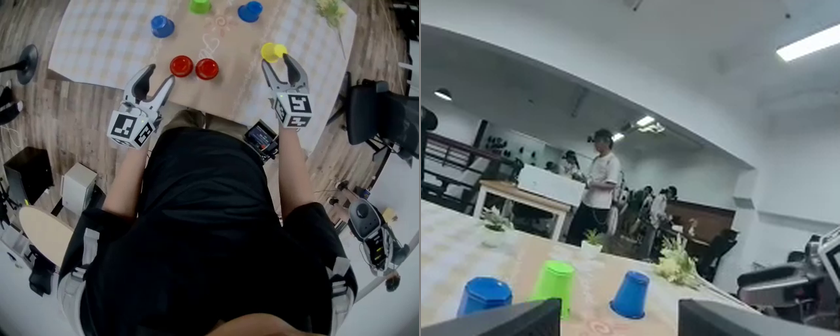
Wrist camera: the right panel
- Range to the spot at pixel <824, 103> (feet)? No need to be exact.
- 9 feet
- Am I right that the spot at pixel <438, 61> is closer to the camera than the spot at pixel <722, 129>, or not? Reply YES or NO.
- NO
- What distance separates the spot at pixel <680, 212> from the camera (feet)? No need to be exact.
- 17 feet
